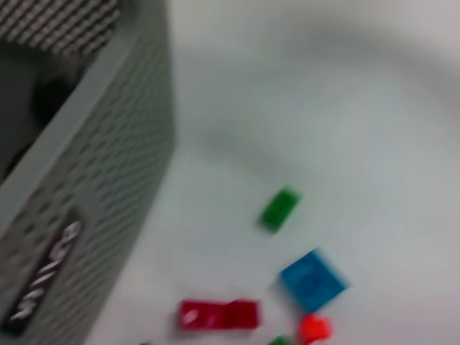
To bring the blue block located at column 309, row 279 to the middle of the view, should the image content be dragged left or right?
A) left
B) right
A
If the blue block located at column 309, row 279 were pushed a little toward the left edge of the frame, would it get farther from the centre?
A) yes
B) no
B
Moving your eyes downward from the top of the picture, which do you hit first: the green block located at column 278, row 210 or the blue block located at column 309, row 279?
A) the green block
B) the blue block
A
